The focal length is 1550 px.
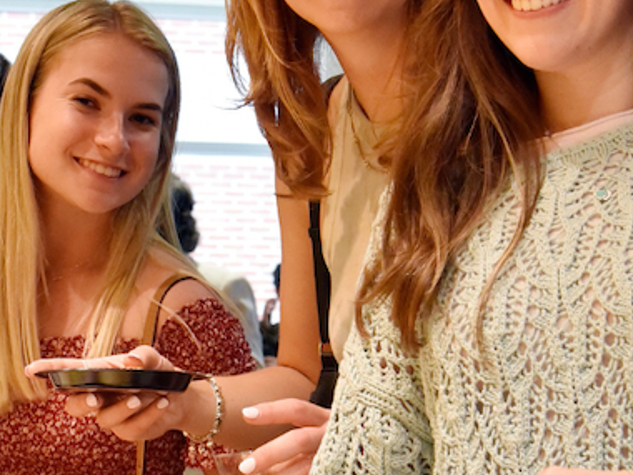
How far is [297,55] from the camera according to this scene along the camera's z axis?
2.03 metres

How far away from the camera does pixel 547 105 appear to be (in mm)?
1509

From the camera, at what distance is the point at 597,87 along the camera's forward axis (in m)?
1.45

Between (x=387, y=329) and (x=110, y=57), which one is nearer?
(x=387, y=329)

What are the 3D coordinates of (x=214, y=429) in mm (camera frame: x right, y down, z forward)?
(-127, 238, 1928)

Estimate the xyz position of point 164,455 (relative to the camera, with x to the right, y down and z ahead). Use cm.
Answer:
(-20, 29, 207)

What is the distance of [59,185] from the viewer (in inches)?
85.0

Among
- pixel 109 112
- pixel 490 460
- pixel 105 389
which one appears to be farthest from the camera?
pixel 109 112

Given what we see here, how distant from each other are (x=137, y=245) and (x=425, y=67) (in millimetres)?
724

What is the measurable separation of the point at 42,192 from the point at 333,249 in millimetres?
516

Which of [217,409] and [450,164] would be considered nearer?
[450,164]

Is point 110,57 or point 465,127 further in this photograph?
point 110,57

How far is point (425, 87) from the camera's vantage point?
61.9 inches

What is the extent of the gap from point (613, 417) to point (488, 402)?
0.11 meters

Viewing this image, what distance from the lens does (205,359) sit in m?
2.09

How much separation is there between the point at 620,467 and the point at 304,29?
0.90 meters

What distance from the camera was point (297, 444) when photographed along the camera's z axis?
1682mm

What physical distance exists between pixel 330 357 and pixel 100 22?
625mm

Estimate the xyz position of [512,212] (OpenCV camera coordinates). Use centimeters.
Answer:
(18, -2, 144)

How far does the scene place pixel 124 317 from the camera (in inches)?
82.6

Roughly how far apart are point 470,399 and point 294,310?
2.19 ft

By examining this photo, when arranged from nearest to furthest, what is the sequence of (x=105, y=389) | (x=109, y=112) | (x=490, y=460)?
(x=490, y=460) → (x=105, y=389) → (x=109, y=112)

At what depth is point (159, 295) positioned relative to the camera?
2.12m
